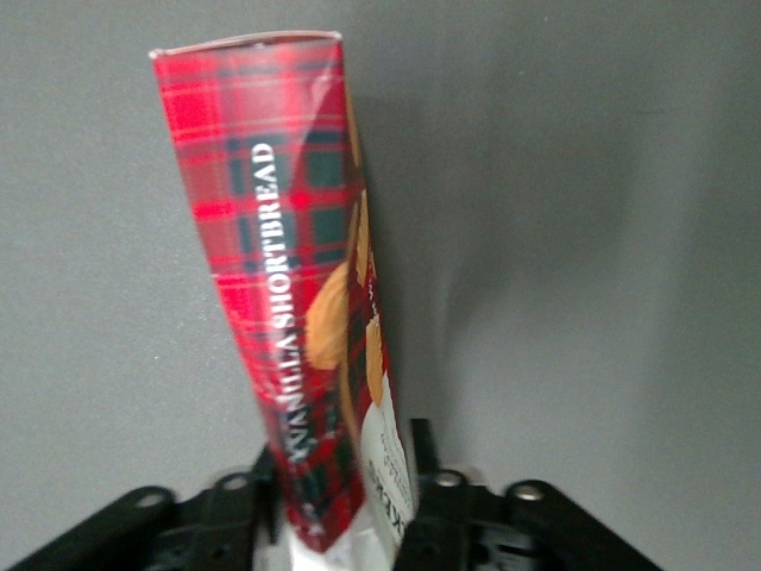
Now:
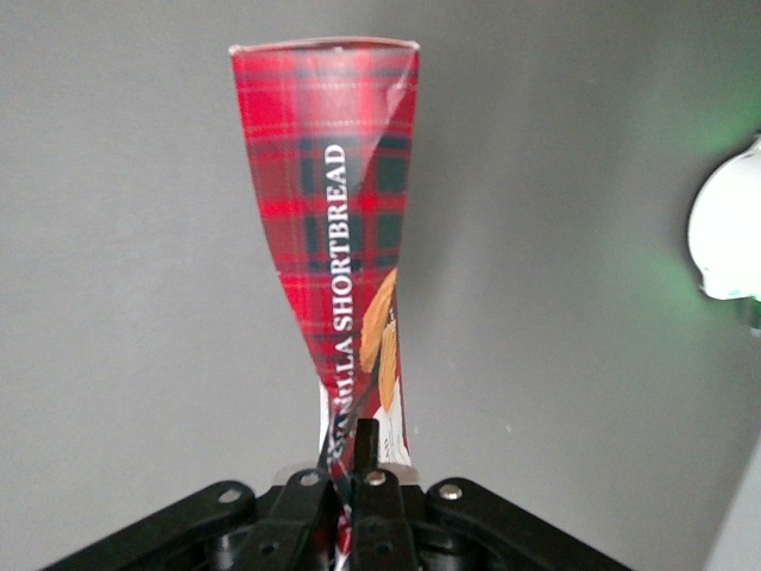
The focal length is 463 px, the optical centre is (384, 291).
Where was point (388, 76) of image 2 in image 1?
moved
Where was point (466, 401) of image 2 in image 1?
out of view
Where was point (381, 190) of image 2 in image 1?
moved
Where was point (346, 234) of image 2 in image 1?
moved
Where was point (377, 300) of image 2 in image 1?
moved
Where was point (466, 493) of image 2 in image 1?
on the gripper
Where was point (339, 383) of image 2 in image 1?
moved
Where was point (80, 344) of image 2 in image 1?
out of view
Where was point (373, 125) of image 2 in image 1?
moved
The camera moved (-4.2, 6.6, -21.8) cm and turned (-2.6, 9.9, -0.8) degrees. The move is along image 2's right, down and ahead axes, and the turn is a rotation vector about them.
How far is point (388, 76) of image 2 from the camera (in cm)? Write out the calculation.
Same point in image 1: it moved, so can't triangulate
Estimated depth: about 10.5 cm
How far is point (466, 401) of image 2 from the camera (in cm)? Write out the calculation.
Same point in image 1: out of view, so can't triangulate
Estimated depth: about 52.0 cm
